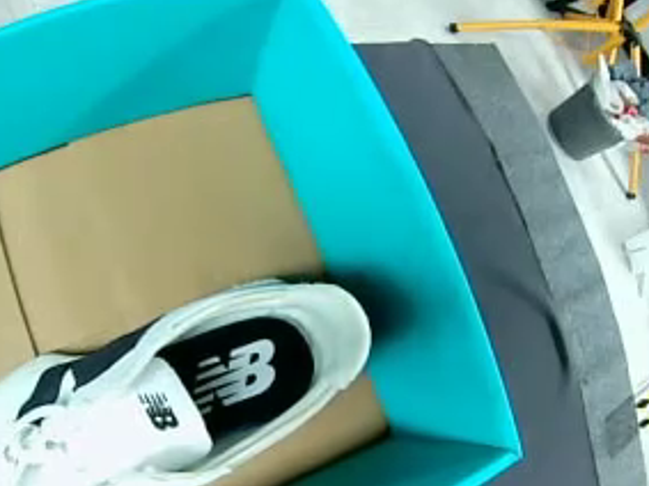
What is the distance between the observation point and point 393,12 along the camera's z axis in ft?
5.205

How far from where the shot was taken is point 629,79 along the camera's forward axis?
136.3 centimetres

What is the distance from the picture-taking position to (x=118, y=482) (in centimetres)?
18.3

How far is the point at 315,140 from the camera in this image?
30.6 centimetres

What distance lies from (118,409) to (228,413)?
0.071 metres

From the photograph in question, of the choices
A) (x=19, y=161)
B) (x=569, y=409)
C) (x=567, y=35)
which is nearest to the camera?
(x=19, y=161)

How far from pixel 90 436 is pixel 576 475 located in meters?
0.435

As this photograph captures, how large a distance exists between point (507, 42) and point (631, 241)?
2.933 ft

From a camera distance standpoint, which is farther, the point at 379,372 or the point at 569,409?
the point at 569,409

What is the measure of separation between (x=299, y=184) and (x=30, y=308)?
0.672 ft

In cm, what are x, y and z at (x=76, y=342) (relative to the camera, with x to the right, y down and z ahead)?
(-16.0, 5.9, 27.8)

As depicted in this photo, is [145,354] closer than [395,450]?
Yes

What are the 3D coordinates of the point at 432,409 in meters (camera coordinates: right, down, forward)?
(0.067, 0.097, 0.273)

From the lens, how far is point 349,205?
29.4 cm

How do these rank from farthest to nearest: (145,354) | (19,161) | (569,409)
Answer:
(569,409)
(19,161)
(145,354)

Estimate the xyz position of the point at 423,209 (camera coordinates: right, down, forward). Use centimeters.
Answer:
(4.8, -1.7, 23.4)

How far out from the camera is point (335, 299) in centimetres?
21.7

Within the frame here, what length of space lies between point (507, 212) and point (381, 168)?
0.761ft

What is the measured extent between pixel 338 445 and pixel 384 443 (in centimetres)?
3.2

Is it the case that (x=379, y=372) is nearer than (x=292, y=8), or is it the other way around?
(x=292, y=8)

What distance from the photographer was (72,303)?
0.284m

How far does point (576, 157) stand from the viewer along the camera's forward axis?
1.644 meters

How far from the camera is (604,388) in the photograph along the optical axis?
0.428 m
